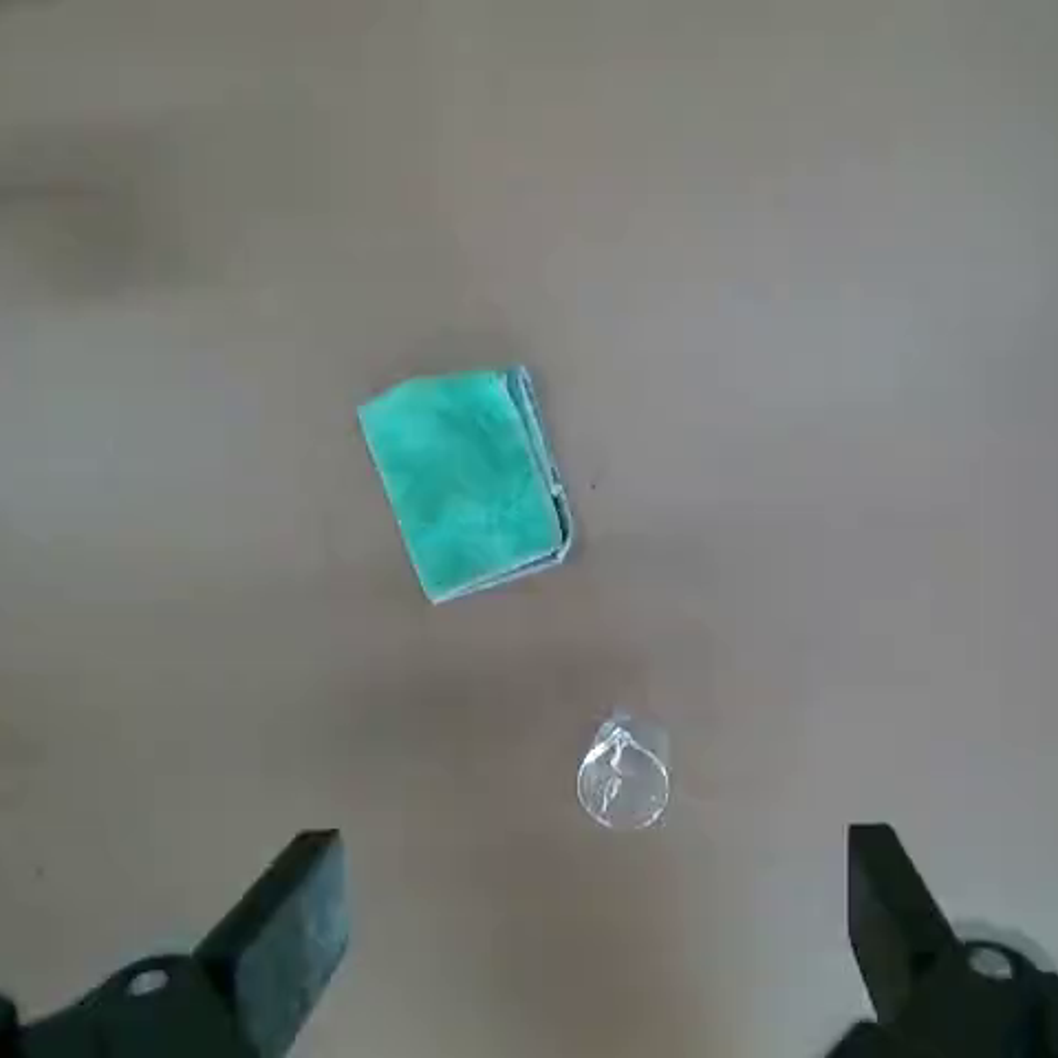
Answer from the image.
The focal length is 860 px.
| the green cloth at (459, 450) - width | 113 millimetres |
